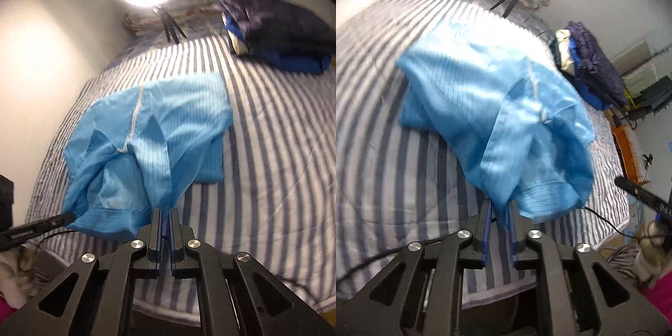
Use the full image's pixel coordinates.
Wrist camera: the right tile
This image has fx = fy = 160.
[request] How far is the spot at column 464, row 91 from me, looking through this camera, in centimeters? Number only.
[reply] 13.8
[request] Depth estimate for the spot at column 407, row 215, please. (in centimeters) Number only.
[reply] 12.4
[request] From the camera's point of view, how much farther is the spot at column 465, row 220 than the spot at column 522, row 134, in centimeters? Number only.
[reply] 2.0
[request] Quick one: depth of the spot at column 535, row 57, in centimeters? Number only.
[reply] 38.1
